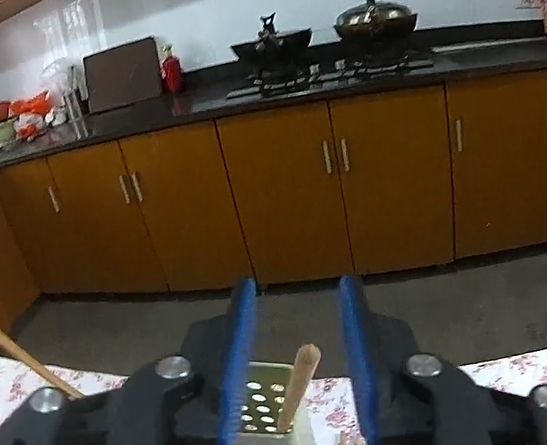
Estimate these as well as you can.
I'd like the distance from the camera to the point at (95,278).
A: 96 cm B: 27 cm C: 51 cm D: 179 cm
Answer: D
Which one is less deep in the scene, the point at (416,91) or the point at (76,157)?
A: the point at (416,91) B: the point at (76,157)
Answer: A
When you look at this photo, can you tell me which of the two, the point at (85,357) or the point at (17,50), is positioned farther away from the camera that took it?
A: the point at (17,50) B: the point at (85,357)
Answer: A
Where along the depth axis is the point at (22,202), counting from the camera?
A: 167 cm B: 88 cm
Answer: A
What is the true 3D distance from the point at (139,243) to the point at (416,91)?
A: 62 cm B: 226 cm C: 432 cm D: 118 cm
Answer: D
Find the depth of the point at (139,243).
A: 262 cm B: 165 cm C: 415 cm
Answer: B
